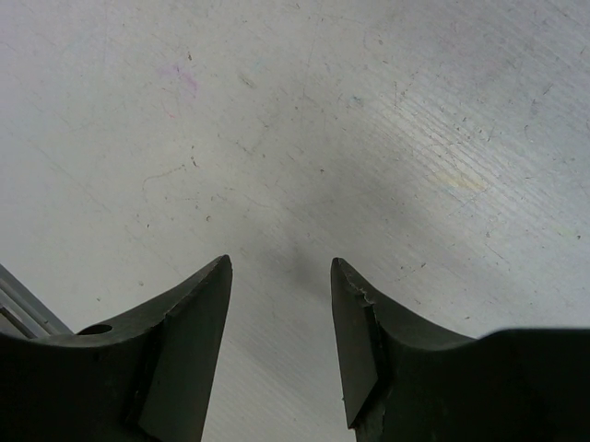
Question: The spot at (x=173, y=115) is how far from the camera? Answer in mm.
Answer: Approx. 205 mm.

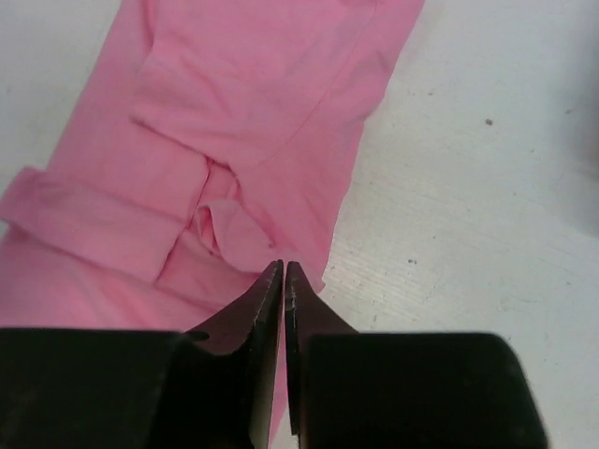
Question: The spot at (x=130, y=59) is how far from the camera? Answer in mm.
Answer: Approx. 310 mm.

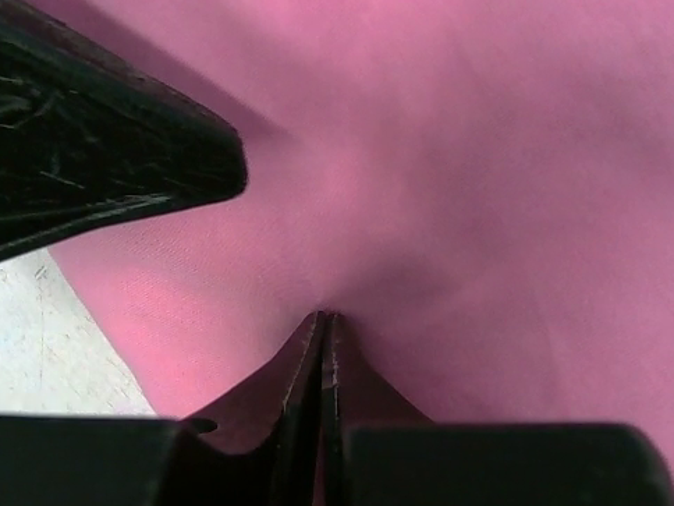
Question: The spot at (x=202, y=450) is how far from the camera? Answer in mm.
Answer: Approx. 39 mm.

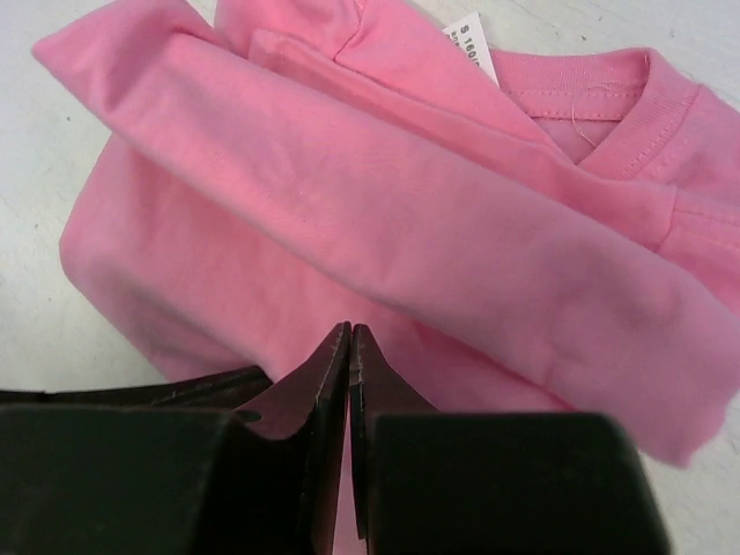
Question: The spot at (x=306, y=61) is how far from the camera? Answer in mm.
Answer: Approx. 183 mm.

